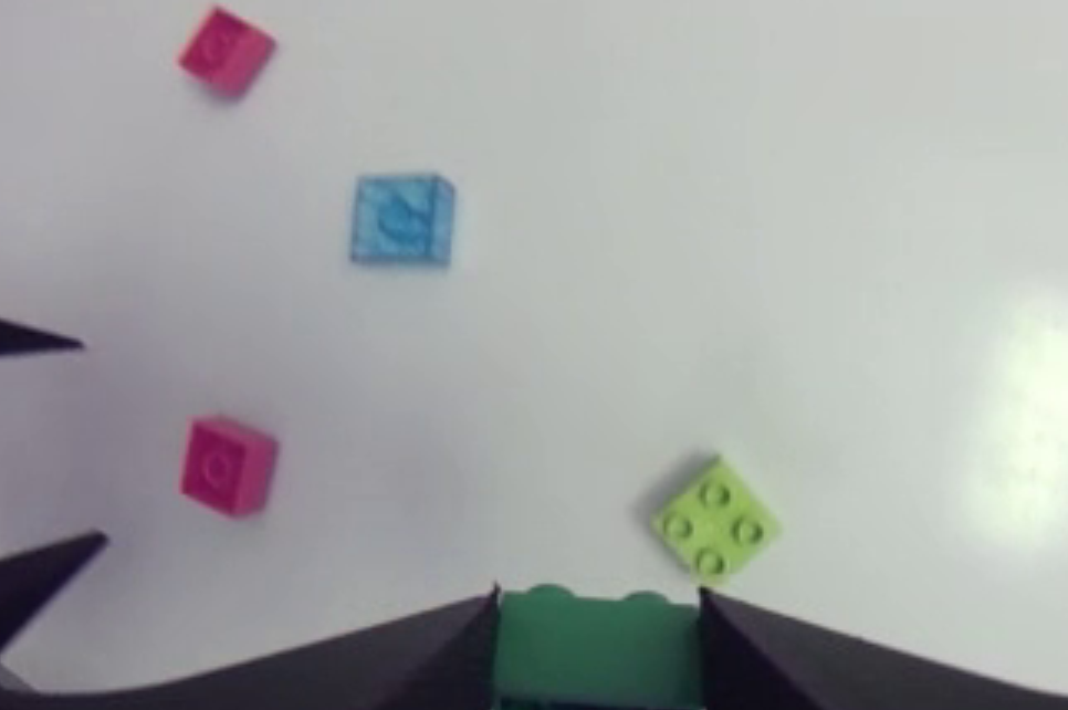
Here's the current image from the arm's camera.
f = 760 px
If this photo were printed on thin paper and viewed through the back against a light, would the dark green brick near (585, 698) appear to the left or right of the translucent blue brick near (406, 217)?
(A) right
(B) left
B
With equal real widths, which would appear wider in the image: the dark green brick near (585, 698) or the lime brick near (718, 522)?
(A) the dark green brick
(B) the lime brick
A
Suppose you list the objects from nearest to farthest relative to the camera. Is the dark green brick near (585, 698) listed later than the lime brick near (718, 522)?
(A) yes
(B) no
B
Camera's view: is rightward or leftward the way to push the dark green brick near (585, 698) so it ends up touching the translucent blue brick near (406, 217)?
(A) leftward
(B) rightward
A
